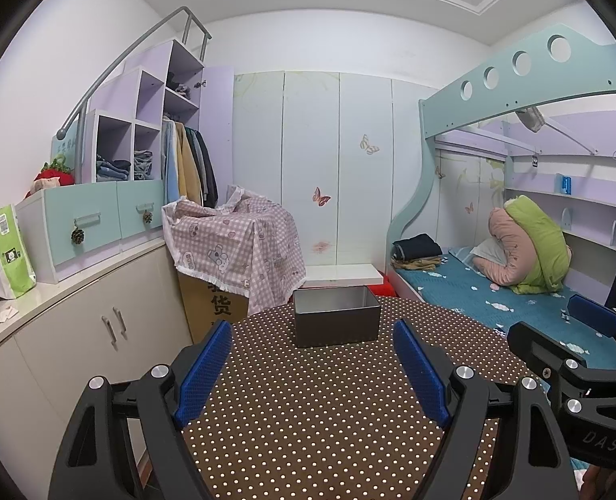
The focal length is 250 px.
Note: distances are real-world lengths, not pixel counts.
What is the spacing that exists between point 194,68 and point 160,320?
172.9 cm

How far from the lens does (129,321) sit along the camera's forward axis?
28.36 inches

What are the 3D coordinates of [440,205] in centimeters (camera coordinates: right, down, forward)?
(104.7, -35.9, 174.4)

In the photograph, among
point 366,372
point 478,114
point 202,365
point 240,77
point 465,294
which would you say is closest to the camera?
point 202,365

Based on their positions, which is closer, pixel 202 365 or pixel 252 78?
pixel 202 365

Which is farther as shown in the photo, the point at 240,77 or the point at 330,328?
the point at 240,77

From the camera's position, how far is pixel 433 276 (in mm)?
1439

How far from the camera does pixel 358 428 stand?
22.9cm

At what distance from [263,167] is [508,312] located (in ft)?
5.829

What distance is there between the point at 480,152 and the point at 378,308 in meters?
2.001

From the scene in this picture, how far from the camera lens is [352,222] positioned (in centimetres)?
179.9

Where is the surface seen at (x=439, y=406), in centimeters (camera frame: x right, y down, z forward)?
(4.2, 5.0, 6.0)

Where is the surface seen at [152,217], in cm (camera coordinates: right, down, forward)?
(-75.9, -16.1, 103.6)

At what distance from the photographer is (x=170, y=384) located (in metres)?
0.070

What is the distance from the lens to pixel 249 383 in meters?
0.313

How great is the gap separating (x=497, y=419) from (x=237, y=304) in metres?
1.107

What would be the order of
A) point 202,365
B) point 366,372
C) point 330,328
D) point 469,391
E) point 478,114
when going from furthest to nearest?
1. point 478,114
2. point 330,328
3. point 366,372
4. point 202,365
5. point 469,391

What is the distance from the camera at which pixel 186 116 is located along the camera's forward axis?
1.477 meters

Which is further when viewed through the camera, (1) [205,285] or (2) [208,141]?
(2) [208,141]

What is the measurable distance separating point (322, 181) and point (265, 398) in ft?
5.260

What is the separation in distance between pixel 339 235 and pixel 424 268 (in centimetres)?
66.3

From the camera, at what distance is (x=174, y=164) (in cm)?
112.7

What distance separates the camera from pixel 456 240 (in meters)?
1.810
